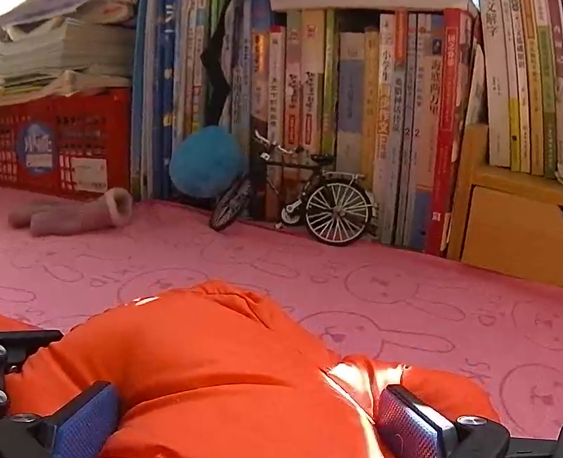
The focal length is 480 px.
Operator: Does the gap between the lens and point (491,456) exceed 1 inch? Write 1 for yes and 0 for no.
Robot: 1
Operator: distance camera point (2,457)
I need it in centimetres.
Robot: 6.8 centimetres.
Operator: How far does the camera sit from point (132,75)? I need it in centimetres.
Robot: Approximately 56.6 centimetres.
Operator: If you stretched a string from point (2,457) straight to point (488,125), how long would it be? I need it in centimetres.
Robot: They're about 47.8 centimetres apart.
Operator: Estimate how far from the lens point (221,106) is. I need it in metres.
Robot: It's roughly 0.508 metres from the lens.
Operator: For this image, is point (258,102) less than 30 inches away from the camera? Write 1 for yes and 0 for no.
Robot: 1
